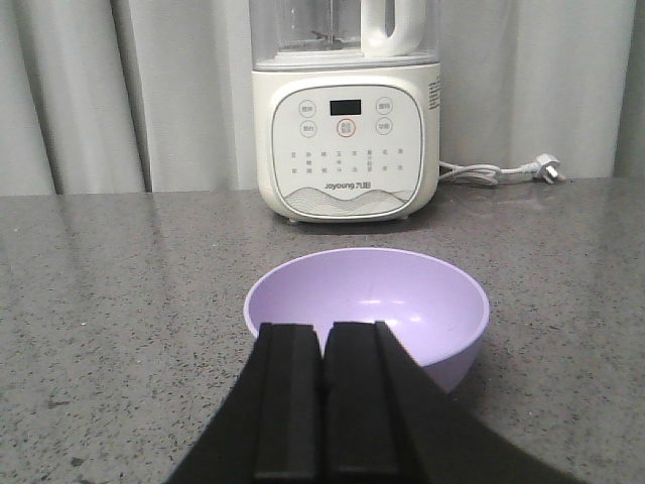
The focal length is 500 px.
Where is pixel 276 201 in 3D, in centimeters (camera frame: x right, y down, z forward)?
(-4.9, -2.6, 52.9)

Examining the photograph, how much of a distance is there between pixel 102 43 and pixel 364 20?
35.6 centimetres

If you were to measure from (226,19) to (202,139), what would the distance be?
6.21 inches

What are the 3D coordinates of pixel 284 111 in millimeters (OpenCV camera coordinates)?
(-37, -110, 479)

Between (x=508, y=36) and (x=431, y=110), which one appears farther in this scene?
(x=508, y=36)

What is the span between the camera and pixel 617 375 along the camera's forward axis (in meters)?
0.297

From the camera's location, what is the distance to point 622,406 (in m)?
0.273

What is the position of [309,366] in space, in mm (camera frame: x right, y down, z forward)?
(-2, 26, 93)

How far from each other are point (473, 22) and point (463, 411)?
2.095 feet

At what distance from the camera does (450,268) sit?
0.310m

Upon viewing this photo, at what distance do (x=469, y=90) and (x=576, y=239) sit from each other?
25.9 cm

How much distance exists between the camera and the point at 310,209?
507 millimetres

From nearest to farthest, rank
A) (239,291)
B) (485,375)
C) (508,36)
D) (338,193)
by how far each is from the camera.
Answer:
1. (485,375)
2. (239,291)
3. (338,193)
4. (508,36)

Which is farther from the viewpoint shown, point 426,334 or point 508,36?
point 508,36

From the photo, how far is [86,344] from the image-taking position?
0.356 metres

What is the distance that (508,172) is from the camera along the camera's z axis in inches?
25.53

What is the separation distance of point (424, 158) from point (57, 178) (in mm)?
542

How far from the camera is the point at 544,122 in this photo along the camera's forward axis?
0.665 m

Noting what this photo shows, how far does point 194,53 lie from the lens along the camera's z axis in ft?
2.150

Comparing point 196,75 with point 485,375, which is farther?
point 196,75

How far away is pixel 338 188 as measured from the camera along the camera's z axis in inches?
19.59

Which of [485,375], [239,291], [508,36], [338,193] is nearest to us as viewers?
[485,375]

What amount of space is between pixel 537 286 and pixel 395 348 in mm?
342
